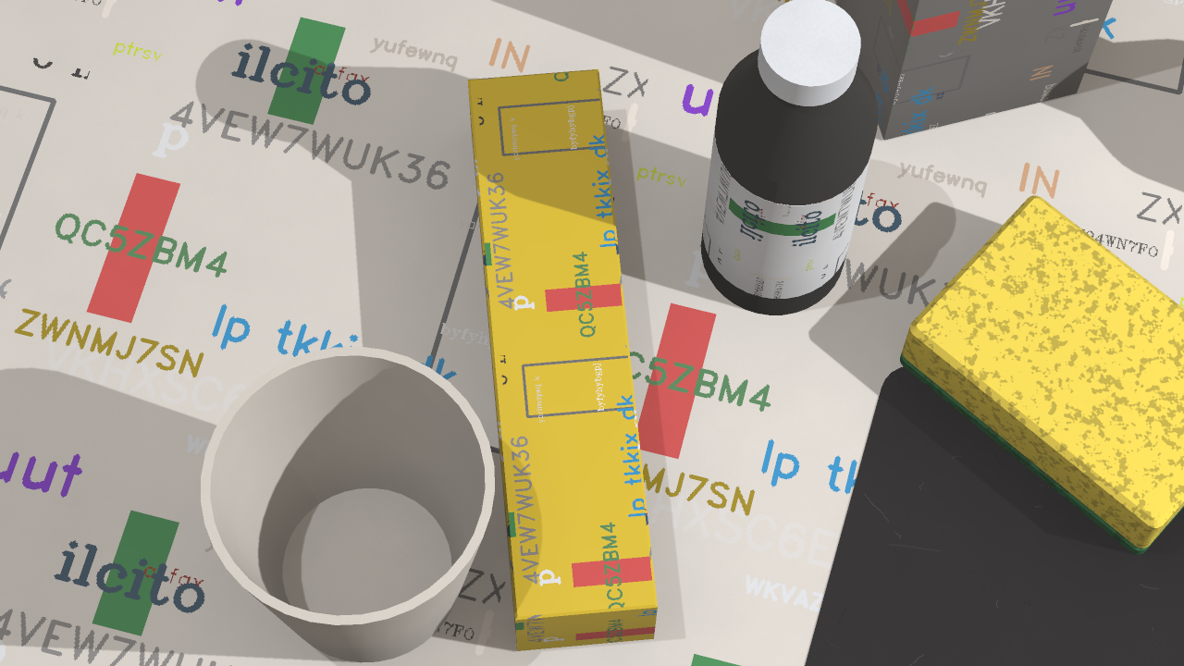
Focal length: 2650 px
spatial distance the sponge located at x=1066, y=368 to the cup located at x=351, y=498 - 10 inches
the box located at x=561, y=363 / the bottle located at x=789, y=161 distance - 4 inches
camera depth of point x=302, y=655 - 34 inches
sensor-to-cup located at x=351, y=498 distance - 35 inches
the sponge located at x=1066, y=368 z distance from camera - 35 inches
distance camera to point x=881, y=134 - 37 inches
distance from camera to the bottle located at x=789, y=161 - 32 inches
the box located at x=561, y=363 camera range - 34 inches
